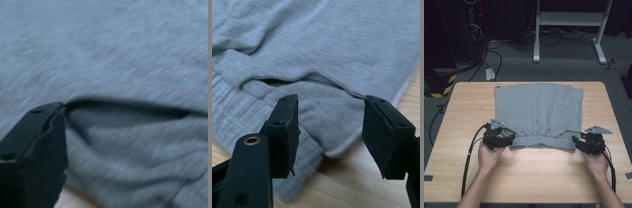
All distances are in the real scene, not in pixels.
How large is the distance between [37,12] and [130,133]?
10.8cm

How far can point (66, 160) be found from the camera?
9.9 cm

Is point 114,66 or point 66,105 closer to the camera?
point 66,105

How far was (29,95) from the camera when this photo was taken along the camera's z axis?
0.14 m

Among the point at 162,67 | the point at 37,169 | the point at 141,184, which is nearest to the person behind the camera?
the point at 37,169

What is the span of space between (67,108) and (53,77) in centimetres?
2.7

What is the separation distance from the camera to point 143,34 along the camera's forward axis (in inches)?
7.44

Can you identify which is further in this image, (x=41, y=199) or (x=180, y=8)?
(x=180, y=8)

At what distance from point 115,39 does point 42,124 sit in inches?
4.45

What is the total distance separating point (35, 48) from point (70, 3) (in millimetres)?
42

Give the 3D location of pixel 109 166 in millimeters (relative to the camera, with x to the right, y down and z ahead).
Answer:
(3, 25, 124)

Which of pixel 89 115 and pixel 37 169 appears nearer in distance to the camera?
pixel 37 169

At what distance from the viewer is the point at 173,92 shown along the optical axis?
0.14m

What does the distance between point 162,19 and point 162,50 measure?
2.6cm

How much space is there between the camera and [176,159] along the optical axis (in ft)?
0.42

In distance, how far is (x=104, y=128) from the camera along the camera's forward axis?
135mm

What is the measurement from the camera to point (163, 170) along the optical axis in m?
0.12

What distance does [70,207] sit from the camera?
134 millimetres

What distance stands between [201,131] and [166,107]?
19 mm

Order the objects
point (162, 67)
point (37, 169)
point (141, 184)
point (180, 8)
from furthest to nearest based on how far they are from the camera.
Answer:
point (180, 8) > point (162, 67) > point (141, 184) > point (37, 169)

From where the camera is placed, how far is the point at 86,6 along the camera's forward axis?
20.1 cm

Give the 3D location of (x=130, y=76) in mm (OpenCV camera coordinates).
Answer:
(15, -15, 171)

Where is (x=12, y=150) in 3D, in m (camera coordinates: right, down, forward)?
(-0.020, 0.010, 0.073)
